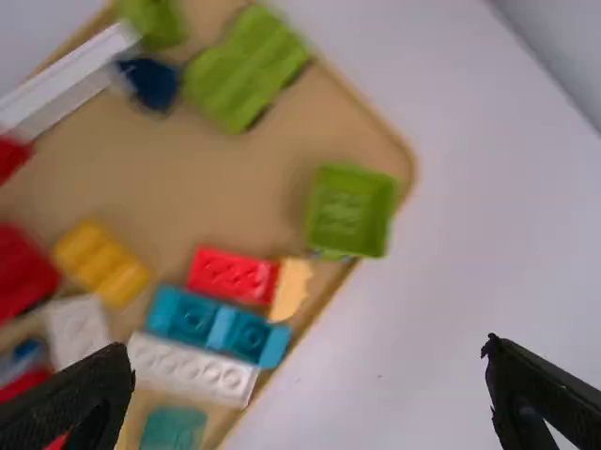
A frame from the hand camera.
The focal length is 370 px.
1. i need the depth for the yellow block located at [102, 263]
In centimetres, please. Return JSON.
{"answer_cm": 24.9}
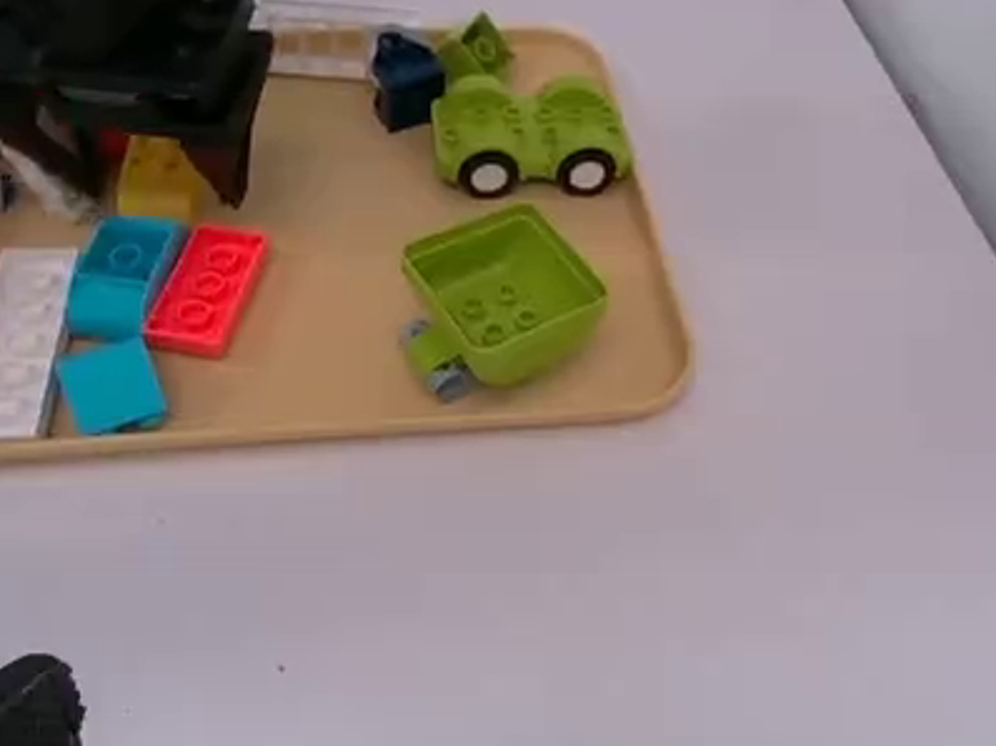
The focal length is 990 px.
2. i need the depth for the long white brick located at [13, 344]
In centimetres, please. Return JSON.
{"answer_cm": 38.7}
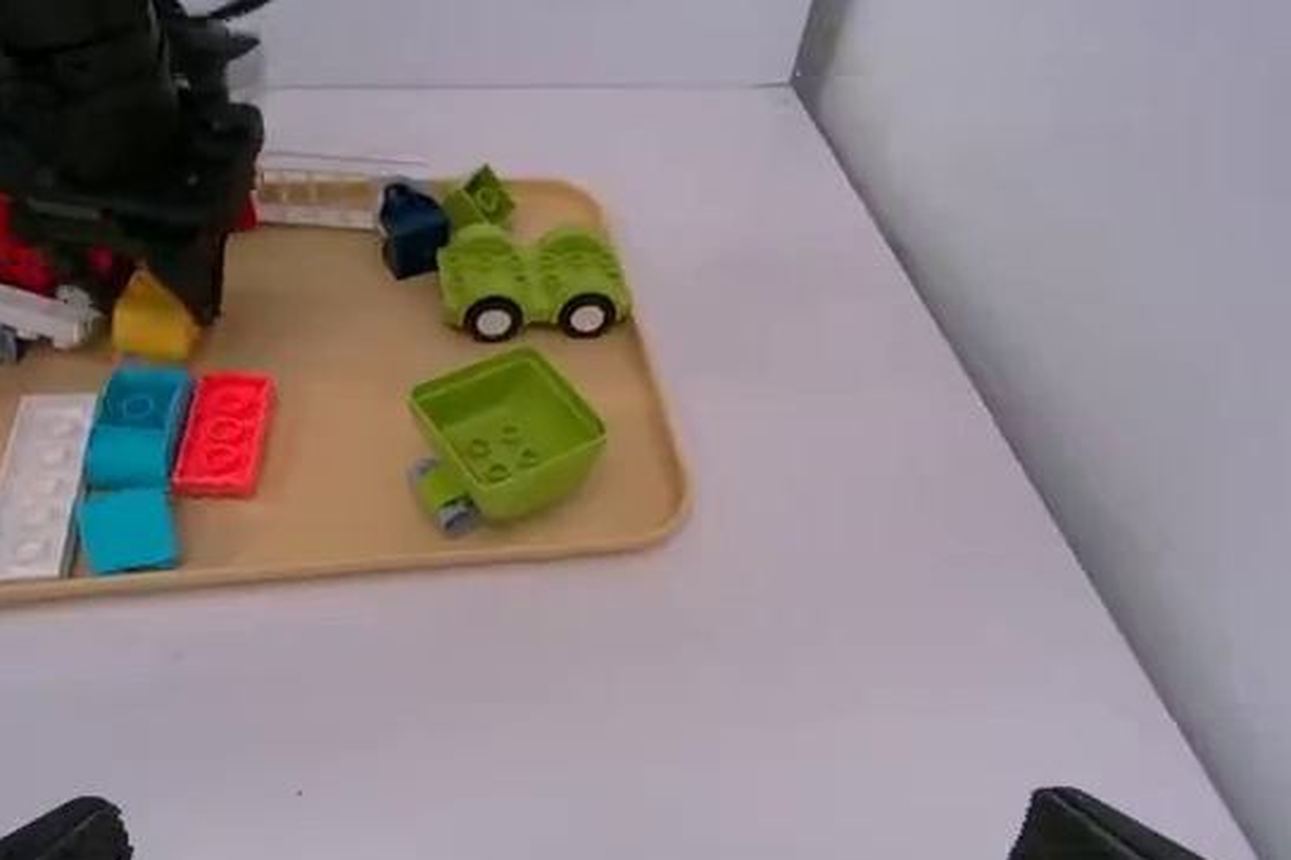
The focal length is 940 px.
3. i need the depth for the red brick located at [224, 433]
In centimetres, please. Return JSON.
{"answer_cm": 41.0}
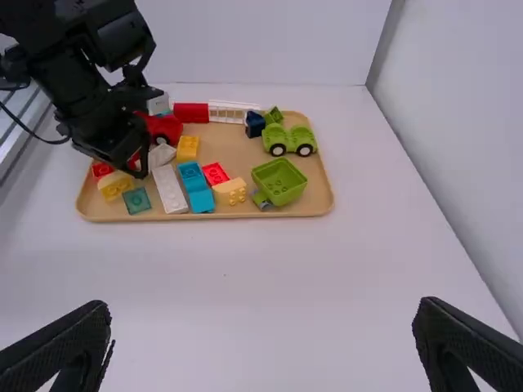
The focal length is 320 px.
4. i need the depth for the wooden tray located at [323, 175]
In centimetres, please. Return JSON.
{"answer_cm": 54.2}
